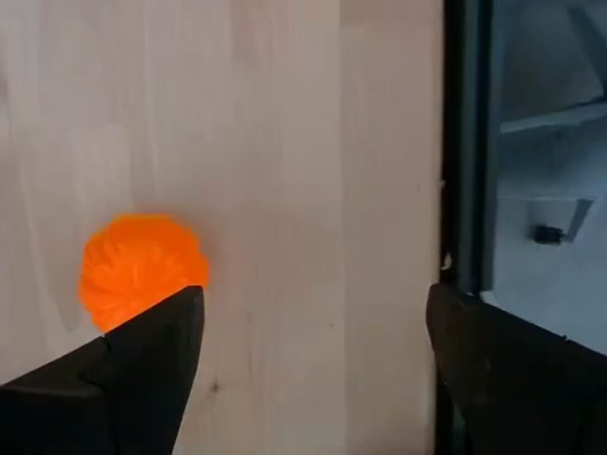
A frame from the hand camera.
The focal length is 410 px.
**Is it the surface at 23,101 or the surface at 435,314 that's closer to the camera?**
the surface at 435,314

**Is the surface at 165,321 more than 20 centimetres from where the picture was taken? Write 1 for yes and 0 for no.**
0

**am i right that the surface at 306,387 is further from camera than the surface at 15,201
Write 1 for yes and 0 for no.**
1

